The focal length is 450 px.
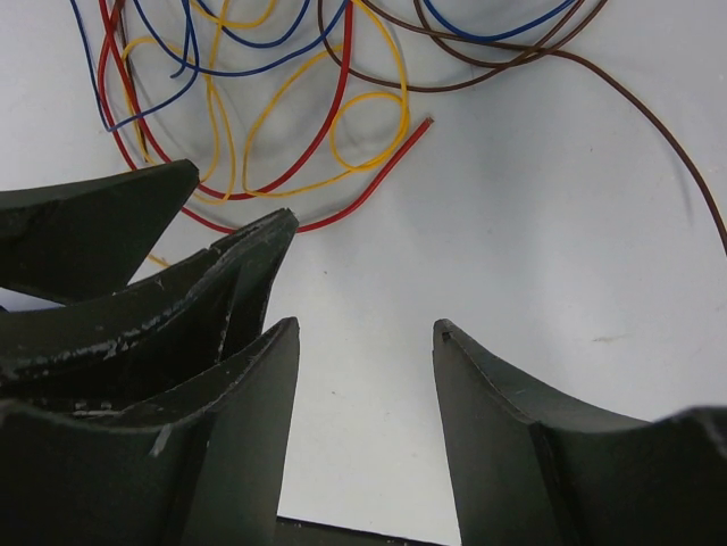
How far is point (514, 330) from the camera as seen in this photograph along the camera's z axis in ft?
0.710

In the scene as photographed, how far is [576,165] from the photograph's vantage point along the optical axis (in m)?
0.173

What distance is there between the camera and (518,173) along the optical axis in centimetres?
18.3

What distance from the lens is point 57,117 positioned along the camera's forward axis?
0.916ft

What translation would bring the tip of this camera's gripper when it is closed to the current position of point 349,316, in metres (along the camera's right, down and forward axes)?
(-0.010, 0.007, 0.105)

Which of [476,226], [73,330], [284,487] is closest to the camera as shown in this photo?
[73,330]

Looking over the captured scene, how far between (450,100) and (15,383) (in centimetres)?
16.8

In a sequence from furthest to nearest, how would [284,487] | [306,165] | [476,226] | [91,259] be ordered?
1. [284,487]
2. [306,165]
3. [476,226]
4. [91,259]

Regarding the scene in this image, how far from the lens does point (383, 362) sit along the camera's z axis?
260 mm

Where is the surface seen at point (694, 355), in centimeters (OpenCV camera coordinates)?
(13.9, 3.4, 18.7)

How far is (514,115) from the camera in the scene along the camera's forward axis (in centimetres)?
17.4

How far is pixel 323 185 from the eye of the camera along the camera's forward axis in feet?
0.732

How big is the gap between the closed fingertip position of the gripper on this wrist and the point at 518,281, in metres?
0.090

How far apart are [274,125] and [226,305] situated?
111mm

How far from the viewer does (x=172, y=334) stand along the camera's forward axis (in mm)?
122

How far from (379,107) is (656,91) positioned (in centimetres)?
10.4

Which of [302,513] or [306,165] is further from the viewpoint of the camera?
[302,513]

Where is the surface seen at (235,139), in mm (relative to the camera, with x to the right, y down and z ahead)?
(-70, -71, 232)

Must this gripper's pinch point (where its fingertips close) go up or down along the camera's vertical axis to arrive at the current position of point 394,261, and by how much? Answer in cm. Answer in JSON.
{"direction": "up", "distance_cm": 2.4}

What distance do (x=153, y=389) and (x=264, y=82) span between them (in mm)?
153

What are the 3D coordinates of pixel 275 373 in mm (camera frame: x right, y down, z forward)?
(-23, 24, 108)

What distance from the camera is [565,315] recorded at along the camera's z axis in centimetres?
20.2

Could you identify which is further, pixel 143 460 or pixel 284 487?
pixel 284 487

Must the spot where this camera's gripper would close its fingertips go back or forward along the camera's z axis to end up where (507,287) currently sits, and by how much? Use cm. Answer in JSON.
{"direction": "forward", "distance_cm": 5.8}

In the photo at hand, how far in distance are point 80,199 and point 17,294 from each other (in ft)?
0.142

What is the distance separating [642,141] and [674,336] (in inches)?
3.31

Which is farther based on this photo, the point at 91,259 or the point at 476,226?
the point at 476,226
